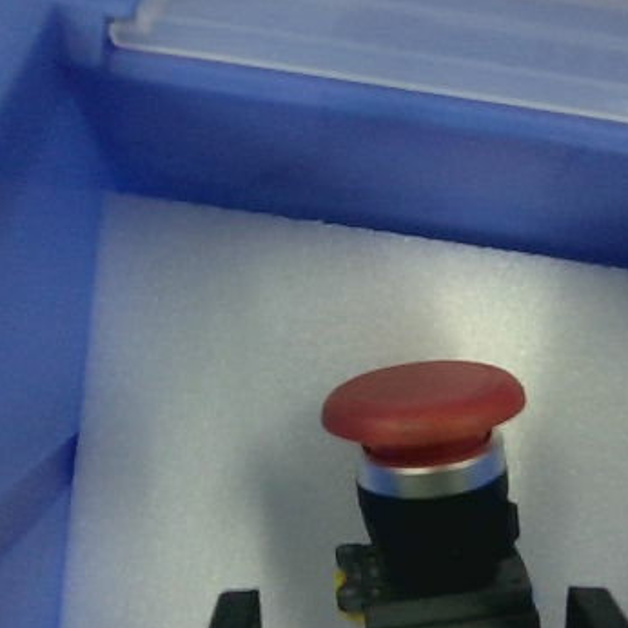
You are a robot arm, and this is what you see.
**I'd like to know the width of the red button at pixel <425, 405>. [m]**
Approx. 0.037 m.

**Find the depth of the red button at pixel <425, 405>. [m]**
Approx. 0.155 m.

